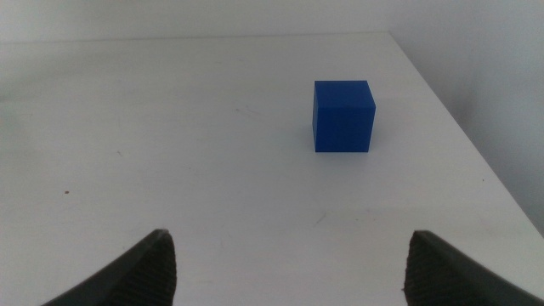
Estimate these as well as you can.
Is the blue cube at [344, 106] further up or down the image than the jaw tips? up
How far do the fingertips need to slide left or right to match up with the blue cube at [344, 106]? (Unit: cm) right 5.6
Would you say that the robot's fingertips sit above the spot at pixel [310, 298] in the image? yes
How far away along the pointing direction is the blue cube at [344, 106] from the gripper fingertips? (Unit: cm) 23.3
